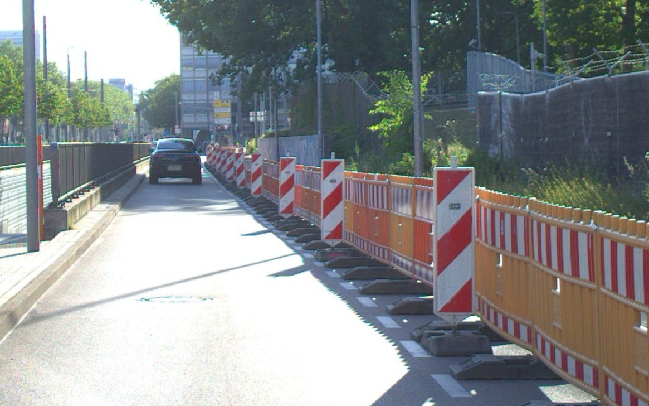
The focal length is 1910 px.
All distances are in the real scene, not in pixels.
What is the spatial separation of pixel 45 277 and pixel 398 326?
5.09 m

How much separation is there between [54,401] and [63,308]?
5.87 metres

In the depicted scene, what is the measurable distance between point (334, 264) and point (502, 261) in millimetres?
10530

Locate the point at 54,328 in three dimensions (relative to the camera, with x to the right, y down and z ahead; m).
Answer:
(-2.19, 1.01, 15.49)

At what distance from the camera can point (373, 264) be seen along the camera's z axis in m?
22.8

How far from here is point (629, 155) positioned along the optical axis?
94.7 feet

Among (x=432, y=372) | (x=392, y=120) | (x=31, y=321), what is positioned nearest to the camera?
(x=432, y=372)

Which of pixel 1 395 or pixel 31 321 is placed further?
pixel 31 321

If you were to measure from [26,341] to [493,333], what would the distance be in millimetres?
3521

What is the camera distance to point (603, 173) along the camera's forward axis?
94.9ft

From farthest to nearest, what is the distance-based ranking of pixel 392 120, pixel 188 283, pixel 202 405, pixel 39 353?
pixel 392 120, pixel 188 283, pixel 39 353, pixel 202 405

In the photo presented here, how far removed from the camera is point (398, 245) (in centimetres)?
2148

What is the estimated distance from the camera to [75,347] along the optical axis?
14.1 metres

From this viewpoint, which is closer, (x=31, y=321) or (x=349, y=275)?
(x=31, y=321)

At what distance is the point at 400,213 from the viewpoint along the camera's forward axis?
826 inches

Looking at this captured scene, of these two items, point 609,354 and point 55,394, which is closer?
point 609,354

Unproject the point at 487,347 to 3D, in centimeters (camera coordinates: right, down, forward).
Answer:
(114, 100, 1346)

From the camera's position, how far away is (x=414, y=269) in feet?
65.5

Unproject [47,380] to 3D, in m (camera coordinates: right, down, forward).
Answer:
(-1.78, 1.13, 12.19)

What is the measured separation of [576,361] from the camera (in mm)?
10886

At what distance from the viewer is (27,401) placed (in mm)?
11228

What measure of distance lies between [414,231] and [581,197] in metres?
6.38

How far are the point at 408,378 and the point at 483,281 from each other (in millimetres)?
1364
